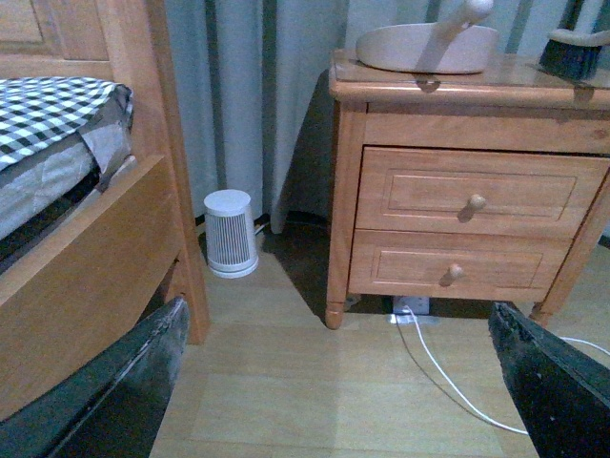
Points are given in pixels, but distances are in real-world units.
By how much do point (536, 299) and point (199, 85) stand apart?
853mm

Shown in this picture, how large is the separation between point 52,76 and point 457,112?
58.6 cm

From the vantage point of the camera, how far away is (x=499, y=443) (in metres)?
0.623

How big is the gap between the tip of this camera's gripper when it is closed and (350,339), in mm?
749

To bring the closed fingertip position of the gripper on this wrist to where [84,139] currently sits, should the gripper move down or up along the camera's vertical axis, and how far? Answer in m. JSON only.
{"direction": "up", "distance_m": 0.124}

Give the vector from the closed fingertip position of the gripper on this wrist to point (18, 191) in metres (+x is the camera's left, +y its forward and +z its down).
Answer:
(0.261, 0.230, -0.059)

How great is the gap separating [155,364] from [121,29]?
511mm

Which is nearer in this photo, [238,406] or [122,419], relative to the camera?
[122,419]

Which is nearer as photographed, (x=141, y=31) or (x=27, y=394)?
(x=27, y=394)

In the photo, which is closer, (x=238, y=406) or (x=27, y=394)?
(x=27, y=394)

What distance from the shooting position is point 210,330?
0.827 meters

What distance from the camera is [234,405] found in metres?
0.682

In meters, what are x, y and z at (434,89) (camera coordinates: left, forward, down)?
(-0.188, 0.547, -0.209)

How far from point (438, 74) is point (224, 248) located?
608 millimetres

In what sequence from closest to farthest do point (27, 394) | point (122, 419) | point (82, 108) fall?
point (122, 419) → point (27, 394) → point (82, 108)

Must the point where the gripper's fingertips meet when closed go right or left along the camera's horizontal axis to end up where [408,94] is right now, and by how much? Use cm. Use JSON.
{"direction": "right", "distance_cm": 14.3}

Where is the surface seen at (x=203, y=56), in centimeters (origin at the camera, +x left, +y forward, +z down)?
(23.1, 86.7, -40.6)

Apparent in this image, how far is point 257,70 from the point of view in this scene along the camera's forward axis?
0.891 metres

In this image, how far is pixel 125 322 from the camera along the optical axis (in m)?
0.447

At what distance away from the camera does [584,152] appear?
23.30 inches

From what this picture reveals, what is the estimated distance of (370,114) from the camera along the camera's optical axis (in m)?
0.586

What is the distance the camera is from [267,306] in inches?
35.50

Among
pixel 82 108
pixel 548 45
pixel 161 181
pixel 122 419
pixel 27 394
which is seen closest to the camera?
pixel 122 419

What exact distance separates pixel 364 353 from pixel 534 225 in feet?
1.315

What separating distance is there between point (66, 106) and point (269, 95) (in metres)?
0.580

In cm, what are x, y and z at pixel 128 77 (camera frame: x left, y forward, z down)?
(23.1, 49.6, -20.5)

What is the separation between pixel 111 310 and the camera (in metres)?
0.417
